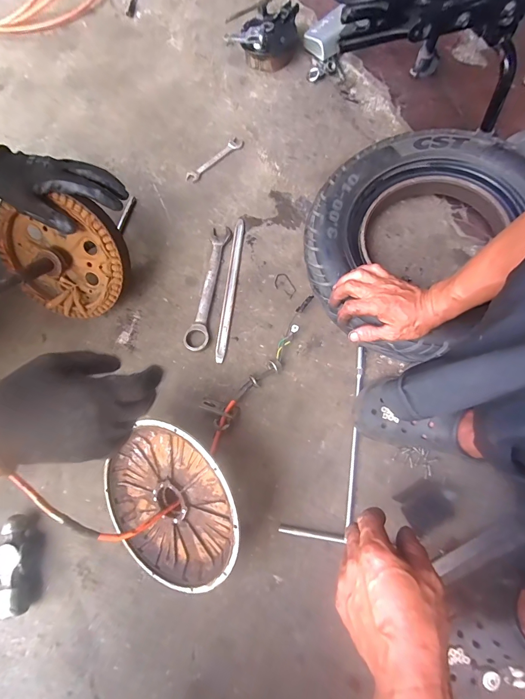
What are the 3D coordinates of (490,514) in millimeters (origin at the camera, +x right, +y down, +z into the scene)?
(327, 237, 495)

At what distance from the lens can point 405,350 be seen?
1.627 feet

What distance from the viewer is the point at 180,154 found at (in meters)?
0.730

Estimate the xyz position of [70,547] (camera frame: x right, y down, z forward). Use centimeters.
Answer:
(-27.7, 28.7, 50.0)

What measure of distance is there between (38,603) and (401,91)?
106.8 centimetres

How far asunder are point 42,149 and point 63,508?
722 millimetres

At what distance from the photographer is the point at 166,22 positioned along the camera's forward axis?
87.2cm

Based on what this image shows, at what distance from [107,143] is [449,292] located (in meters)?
0.735

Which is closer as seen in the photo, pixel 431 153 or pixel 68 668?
pixel 68 668

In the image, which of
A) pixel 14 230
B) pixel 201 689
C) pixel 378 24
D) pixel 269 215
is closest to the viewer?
pixel 378 24

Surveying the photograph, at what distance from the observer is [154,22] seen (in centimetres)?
87.7

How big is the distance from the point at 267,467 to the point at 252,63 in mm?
837

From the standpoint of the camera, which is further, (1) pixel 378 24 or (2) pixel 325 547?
(2) pixel 325 547

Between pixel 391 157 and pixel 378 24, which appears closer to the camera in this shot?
pixel 378 24

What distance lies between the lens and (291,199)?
26.69 inches

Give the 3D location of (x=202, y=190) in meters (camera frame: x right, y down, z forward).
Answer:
(-0.121, -0.321, 0.696)

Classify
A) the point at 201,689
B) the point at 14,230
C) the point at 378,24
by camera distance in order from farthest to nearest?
1. the point at 14,230
2. the point at 201,689
3. the point at 378,24

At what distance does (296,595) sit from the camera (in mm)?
481

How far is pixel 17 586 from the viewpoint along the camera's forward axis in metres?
0.459

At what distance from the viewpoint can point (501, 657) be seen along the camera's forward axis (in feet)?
1.318

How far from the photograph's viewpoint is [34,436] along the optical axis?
0.270 meters

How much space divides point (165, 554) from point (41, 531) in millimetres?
190

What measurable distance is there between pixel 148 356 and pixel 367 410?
1.188 ft
